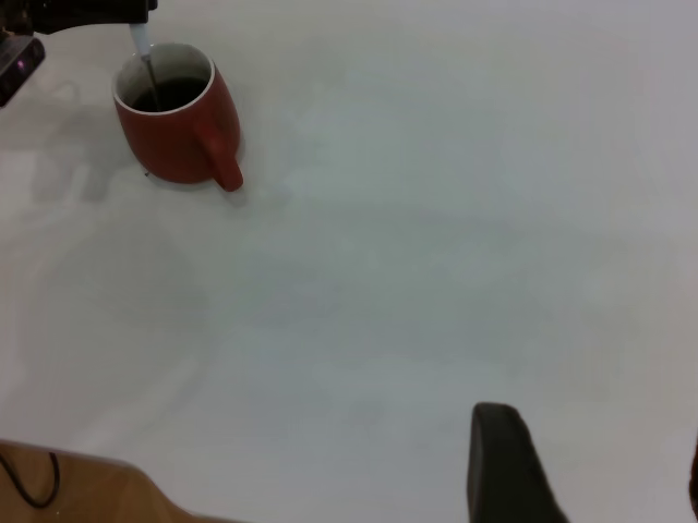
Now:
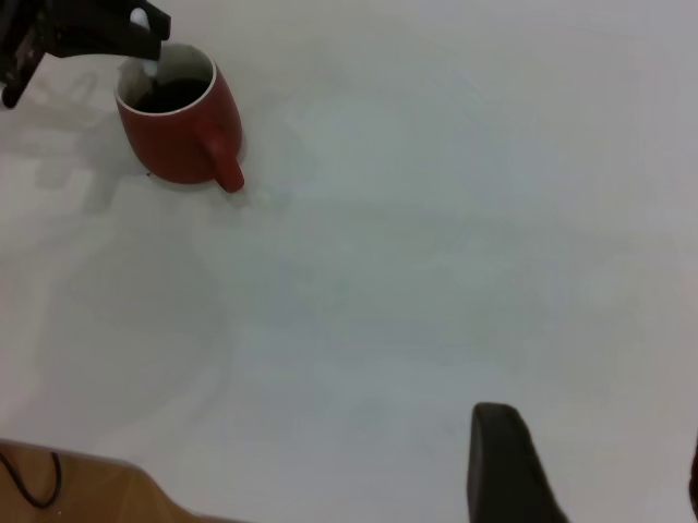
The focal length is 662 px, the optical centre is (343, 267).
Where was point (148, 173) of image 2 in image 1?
[147, 173]
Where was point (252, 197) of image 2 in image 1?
[250, 196]
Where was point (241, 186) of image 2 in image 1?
[240, 185]
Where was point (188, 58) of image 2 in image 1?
[185, 57]
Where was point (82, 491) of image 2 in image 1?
[80, 492]
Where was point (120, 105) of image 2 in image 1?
[118, 103]
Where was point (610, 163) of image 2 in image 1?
[609, 163]
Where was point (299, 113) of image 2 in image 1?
[297, 113]
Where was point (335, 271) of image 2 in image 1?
[333, 271]
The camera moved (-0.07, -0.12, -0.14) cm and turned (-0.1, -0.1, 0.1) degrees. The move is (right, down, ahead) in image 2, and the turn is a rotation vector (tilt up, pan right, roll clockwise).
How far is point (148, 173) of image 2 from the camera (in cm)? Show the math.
In image 1: (147, 173)
Lens distortion: small
Corrected for the turn = (147, 173) rotated by (0.1, 0.1, -0.1) degrees = (148, 172)
Shift in y = 172 - 173 = -1 px, too small to triangulate
Estimated depth ≈ 60.0 cm
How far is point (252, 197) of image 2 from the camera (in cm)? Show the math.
In image 1: (250, 196)
Lens distortion: small
Corrected for the turn = (250, 196) rotated by (0.1, 0.1, -0.1) degrees = (251, 195)
Shift in y = 195 - 197 = -2 px, too small to triangulate
Estimated depth ≈ 58.4 cm
